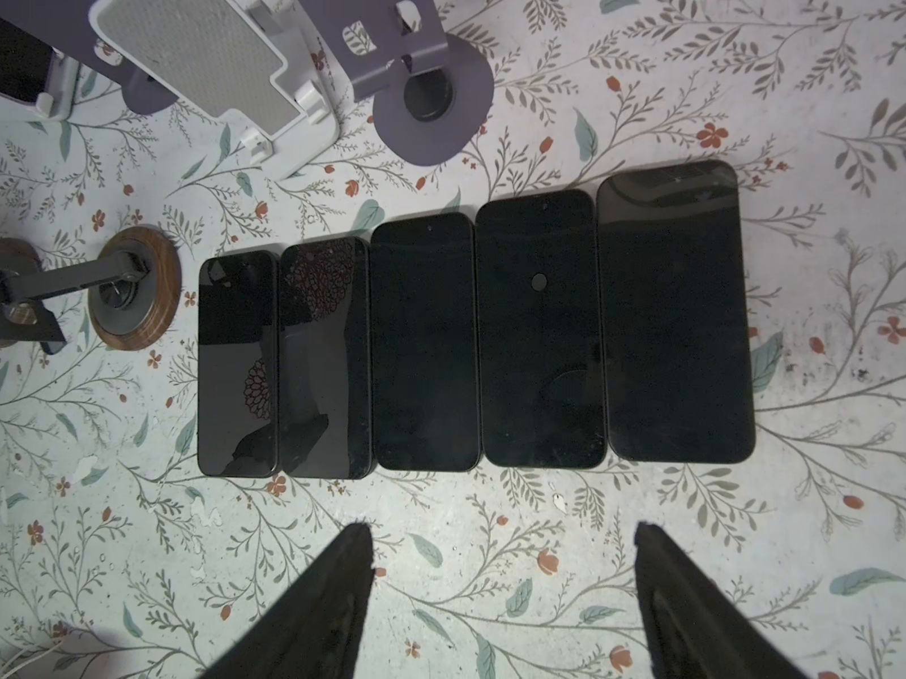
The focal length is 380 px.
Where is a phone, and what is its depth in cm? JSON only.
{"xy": [679, 373], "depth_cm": 19.9}
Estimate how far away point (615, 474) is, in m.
0.210
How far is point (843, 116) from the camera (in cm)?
19.6
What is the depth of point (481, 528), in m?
0.225
